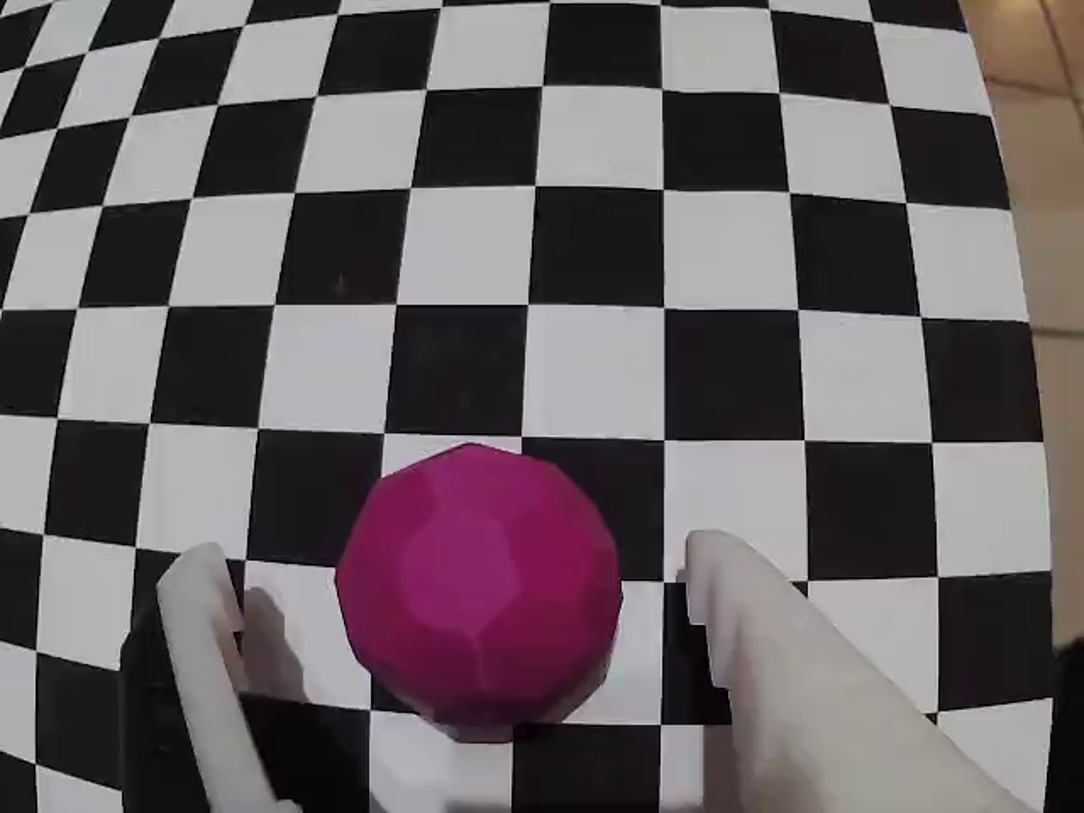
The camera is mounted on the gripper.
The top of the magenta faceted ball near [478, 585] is 1.1 in above the table.
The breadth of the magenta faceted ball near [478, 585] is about 1.3 in.
